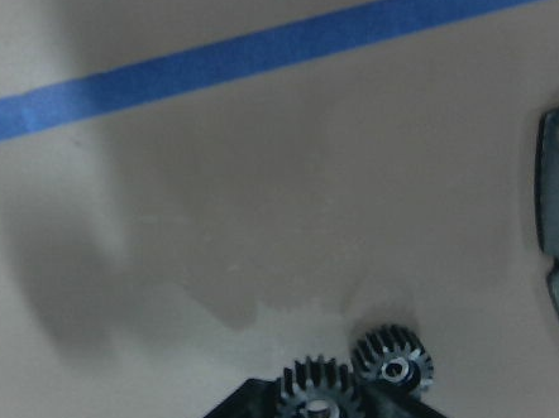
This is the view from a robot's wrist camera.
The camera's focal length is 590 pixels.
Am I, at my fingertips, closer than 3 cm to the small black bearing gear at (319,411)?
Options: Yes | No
Yes
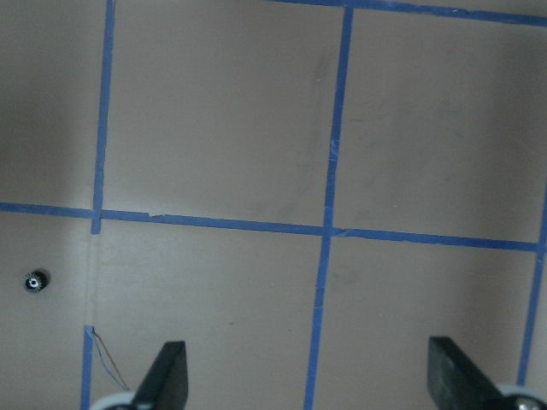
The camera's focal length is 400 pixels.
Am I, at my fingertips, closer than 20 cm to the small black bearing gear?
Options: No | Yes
No
